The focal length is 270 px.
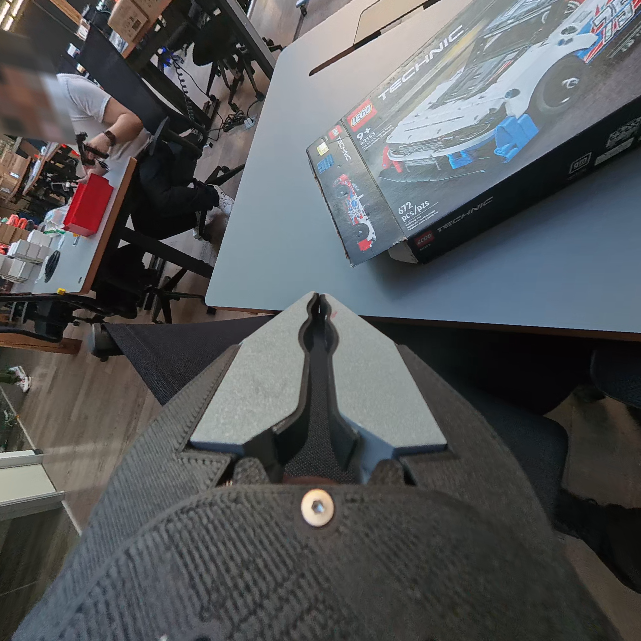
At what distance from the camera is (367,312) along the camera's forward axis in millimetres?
386

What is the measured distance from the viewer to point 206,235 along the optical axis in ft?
7.504

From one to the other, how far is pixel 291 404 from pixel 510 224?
0.357m

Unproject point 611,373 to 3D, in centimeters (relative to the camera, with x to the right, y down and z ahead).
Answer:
(34.0, 6.2, 31.5)

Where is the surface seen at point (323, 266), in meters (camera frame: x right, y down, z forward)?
(0.004, -0.091, 0.455)

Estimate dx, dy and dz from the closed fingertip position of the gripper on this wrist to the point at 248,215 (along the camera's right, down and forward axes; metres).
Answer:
(-0.167, -0.228, 0.471)

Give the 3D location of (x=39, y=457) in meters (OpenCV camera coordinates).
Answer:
(-3.199, 1.566, 3.066)

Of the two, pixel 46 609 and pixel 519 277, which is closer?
pixel 46 609

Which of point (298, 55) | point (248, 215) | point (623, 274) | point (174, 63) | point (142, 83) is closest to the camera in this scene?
point (623, 274)

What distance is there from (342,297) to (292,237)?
0.606 ft

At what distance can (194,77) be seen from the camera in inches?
130.47

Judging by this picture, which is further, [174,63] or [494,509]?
[174,63]

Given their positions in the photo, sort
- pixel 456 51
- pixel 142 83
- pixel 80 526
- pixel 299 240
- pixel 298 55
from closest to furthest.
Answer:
1. pixel 456 51
2. pixel 299 240
3. pixel 298 55
4. pixel 142 83
5. pixel 80 526

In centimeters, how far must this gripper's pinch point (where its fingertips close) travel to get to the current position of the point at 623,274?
29.8

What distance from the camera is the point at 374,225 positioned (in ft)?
1.080

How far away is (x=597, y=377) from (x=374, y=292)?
0.283 m

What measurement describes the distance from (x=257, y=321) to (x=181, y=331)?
129 mm

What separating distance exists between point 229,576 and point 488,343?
41.7 centimetres

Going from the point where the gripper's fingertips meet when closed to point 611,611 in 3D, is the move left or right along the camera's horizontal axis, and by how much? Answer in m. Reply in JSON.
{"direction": "right", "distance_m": 0.707}

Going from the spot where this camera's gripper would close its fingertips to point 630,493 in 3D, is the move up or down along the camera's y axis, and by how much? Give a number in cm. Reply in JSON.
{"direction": "down", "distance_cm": 45.6}

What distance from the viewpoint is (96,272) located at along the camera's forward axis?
4.471ft

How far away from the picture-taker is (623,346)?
31.2 cm

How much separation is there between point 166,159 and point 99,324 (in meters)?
1.804

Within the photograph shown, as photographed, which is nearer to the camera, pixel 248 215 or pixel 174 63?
pixel 248 215

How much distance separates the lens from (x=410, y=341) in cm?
38.7

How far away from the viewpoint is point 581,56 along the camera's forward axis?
0.254m

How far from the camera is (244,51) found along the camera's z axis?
7.423ft
